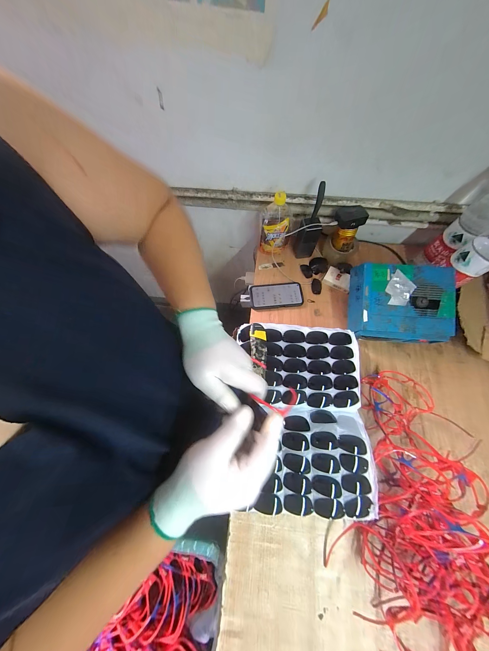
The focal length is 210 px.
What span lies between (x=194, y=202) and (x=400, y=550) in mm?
1023

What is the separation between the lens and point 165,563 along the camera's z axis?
50.9cm

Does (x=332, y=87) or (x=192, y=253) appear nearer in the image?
(x=192, y=253)

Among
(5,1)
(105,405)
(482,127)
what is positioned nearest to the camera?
(105,405)

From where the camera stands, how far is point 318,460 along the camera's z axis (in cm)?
45.8

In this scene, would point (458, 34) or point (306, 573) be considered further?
point (306, 573)

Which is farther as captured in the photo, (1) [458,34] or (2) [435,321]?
(2) [435,321]

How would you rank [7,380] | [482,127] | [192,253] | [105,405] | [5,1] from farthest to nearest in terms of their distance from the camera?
[482,127]
[5,1]
[192,253]
[105,405]
[7,380]

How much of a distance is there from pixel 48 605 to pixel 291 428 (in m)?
0.388

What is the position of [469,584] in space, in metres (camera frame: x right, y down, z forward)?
(0.413, 0.475, 0.390)

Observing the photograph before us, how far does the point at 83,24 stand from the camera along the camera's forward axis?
376 millimetres

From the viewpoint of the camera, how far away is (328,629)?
0.427 meters

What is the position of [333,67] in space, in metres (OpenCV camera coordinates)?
(0.135, -0.392, 0.323)

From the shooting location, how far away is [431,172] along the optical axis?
584 millimetres

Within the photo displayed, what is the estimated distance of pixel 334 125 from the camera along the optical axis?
464mm

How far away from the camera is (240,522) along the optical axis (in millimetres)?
490

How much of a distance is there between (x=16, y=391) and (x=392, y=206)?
85.3 cm

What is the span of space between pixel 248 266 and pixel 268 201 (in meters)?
0.372

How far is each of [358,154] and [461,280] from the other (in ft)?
1.431

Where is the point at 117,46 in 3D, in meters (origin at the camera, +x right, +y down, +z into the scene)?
(-0.237, -0.523, 0.399)

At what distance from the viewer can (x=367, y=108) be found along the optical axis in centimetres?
41.9

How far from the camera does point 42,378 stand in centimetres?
15.6

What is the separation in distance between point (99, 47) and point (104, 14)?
49 mm
